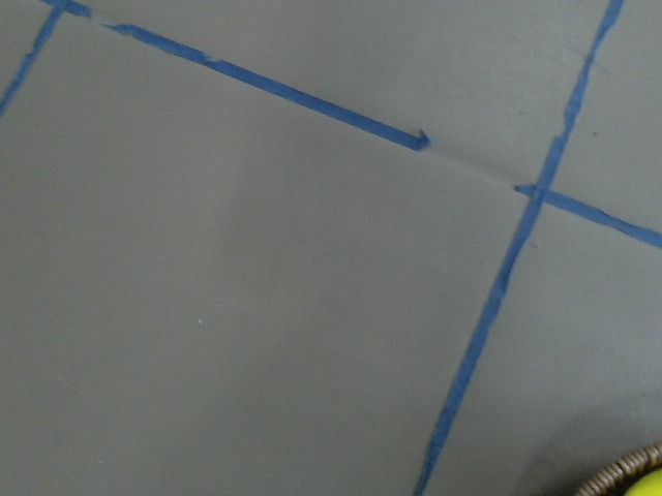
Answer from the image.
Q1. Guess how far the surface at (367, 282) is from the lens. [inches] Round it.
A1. 13 in

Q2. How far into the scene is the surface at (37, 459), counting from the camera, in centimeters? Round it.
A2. 33 cm

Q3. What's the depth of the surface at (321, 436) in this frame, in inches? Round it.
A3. 13 in

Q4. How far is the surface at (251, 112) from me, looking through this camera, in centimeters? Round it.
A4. 36 cm

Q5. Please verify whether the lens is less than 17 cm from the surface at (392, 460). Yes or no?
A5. no

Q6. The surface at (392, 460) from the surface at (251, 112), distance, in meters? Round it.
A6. 0.27 m

